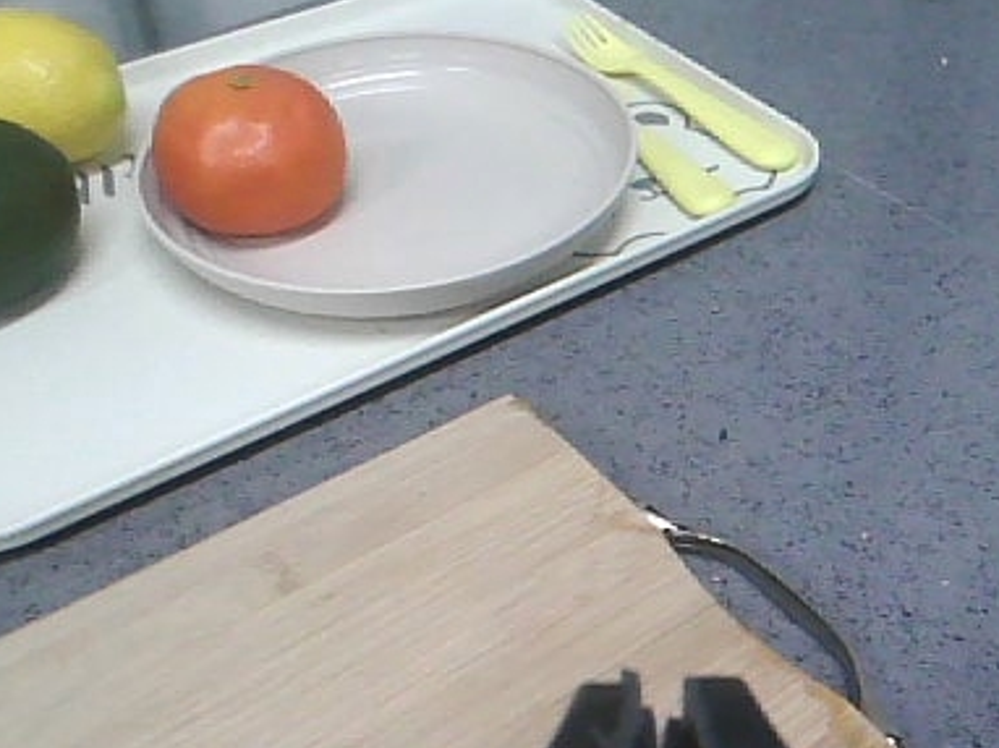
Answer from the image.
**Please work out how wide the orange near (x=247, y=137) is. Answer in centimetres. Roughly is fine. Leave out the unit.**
7

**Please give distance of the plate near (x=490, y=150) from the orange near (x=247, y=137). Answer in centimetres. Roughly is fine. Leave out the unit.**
12

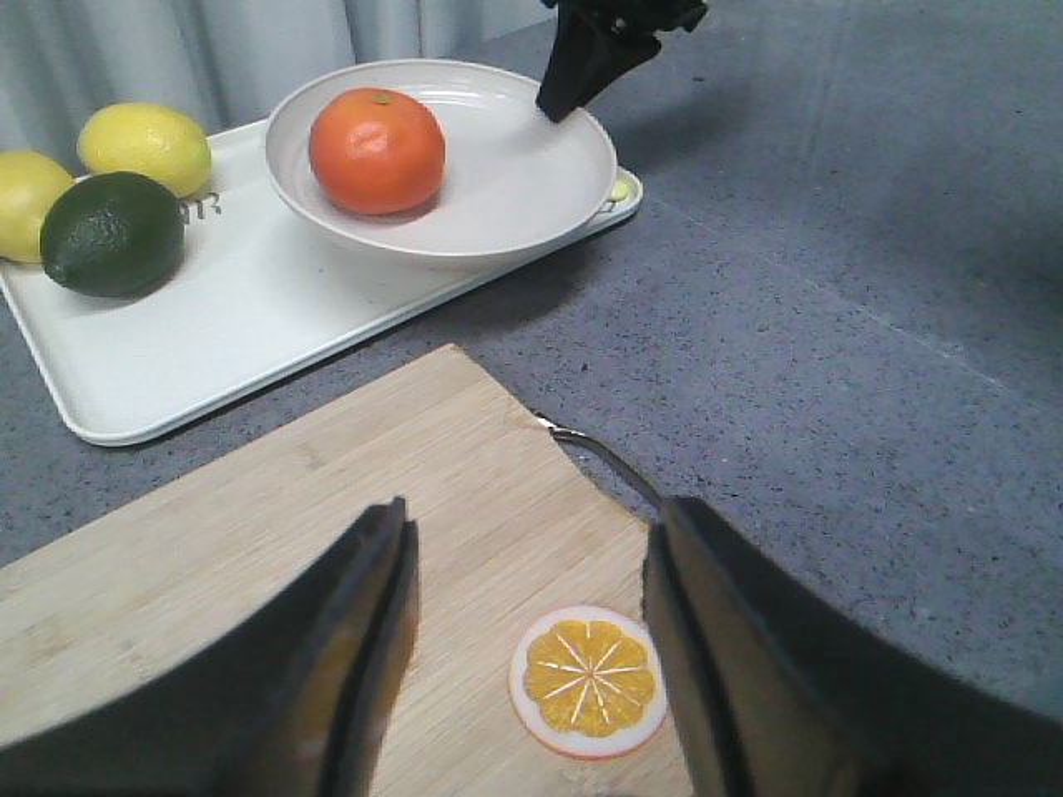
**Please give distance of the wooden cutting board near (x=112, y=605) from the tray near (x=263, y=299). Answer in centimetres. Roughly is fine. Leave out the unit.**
21

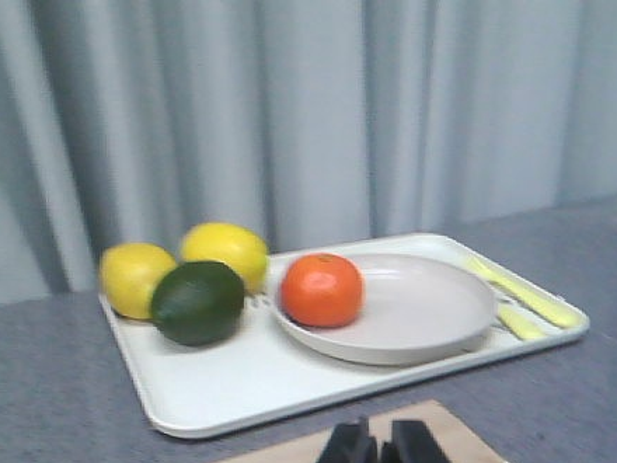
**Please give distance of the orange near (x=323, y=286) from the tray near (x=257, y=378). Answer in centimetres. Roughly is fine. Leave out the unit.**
9

